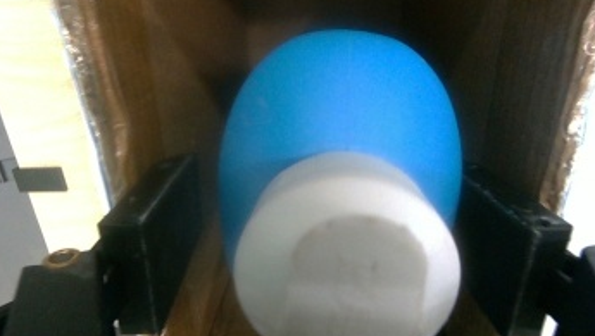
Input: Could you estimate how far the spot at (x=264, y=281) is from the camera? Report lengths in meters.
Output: I'd estimate 0.063 meters.
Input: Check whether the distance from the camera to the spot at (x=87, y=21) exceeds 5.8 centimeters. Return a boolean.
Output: true
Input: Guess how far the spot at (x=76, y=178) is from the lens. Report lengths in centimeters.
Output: Somewhere near 29.2 centimeters.
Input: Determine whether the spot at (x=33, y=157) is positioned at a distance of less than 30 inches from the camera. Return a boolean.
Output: true
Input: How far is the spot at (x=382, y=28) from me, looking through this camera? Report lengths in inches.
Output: Roughly 8.8 inches from the viewpoint.
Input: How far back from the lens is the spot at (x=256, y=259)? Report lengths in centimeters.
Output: It's roughly 6.3 centimeters from the lens.
